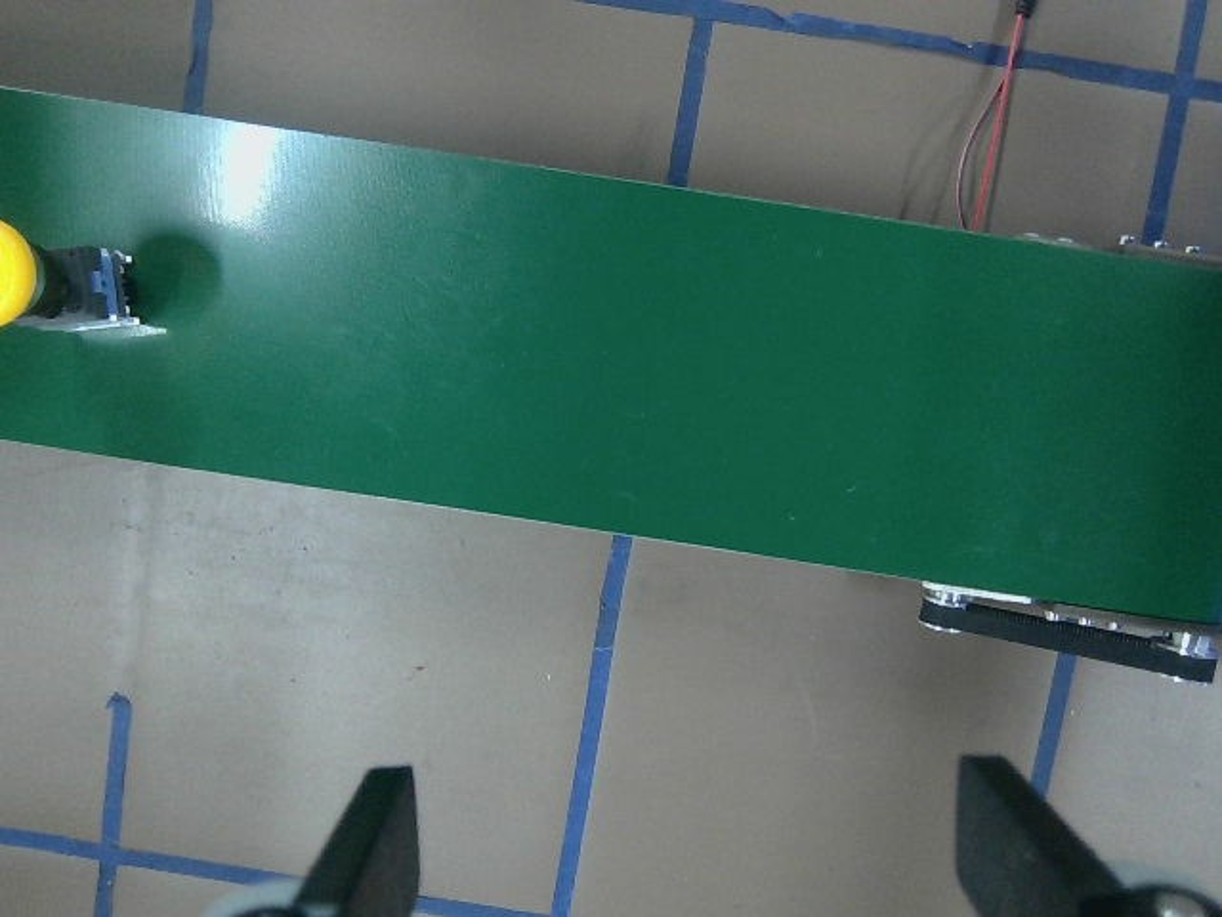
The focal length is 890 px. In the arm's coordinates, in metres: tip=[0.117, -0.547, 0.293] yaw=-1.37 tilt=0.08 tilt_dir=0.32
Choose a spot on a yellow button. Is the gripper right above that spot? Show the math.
Yellow button: at (20, 266)
Going straight down, the gripper lands at: (646, 553)
Error right in the picture: about -0.229 m
Error up in the picture: about 0.128 m
Picture right, in the arm's axes = (cos(yaw), sin(yaw)) = (cos(-1.37), sin(-1.37)) = (0.199, -0.980)
Picture up, in the arm's axes = (-sin(yaw), cos(yaw)) = (0.980, 0.199)
Move = error right * picture right + error up * picture up = -0.229 * (0.199, -0.980) + 0.128 * (0.980, 0.199) = (0.080, 0.250) m
Target = tip + move = (0.117, -0.547) + (0.080, 0.250) = (0.197, -0.297) m
Length of the move = sqrt(0.080^2 + 0.250^2) = 0.262 m
Lined up (within 0.02 m)? 0.262 >= 0.02, so no
